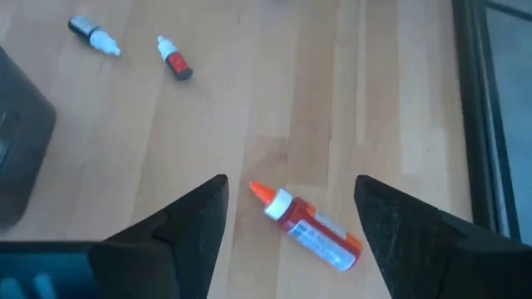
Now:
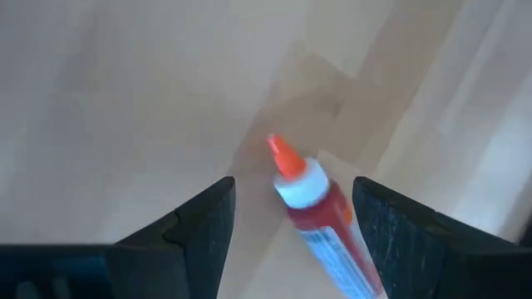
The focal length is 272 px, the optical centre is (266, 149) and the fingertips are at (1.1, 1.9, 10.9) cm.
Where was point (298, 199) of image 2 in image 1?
[278, 213]
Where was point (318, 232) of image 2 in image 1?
[296, 226]
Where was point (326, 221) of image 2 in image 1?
[298, 217]
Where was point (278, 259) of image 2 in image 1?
[288, 261]
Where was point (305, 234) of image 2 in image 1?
[291, 233]
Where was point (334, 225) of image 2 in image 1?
[304, 217]
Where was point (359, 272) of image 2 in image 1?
[335, 244]
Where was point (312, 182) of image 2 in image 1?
[281, 199]
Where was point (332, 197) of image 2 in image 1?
[296, 203]
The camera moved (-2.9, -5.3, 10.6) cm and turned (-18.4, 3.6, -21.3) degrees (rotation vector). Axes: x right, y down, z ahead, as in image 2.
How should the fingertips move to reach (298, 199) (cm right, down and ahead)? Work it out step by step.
In image 1: (278, 213)
Lens distortion: small
Without the rotation = (278, 213) rotated by (18.4, -3.6, 21.3) degrees = (253, 123)
Disparity in y = 123 - 199 = -76 px
Pixels from centre = 123 - 149 = -26 px
Depth = (focal length * move down - pixels from centre * move ahead) / disparity = (272 * (-5.3) - (-26) * 10.6) / (-76) = (-1441.6 - (-275.6)) / (-76) = -1166 / (-76) = 15.3 cm
Right of the camera = (x - centre x) * depth / focal length = (298 - 266) * 15.3 / 272 = 1.8 cm
Down from the camera = (y - centre y) * depth / focal length = (199 - 149) * 15.3 / 272 = 2.8 cm
Offset = (right, down, depth) - fingertips = (1.8, 2.8, 15.3) - (1.1, 1.9, 10.9) = (0.7, 0.9, 4.4) cm
Would closing now pinch that exact spot? no
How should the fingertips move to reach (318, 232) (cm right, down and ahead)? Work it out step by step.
In image 1: (296, 226)
Lens distortion: small
Without the rotation = (296, 226) rotated by (18.4, -3.6, 21.3) degrees = (265, 141)
Disparity in y = 141 - 232 = -91 px
Pixels from centre = 141 - 149 = -8 px
Depth = (focal length * move down - pixels from centre * move ahead) / disparity = (272 * (-5.3) - (-8) * 10.6) / (-91) = (-1441.6 - (-84.8)) / (-91) = -1356.8 / (-91) = 14.9 cm
Right of the camera = (x - centre x) * depth / focal length = (318 - 266) * 14.9 / 272 = 2.8 cm
Down from the camera = (y - centre y) * depth / focal length = (232 - 149) * 14.9 / 272 = 4.5 cm
Offset = (right, down, depth) - fingertips = (2.8, 4.5, 14.9) - (1.1, 1.9, 10.9) = (1.7, 2.6, 4.0) cm
Would closing now pinch that exact spot? no
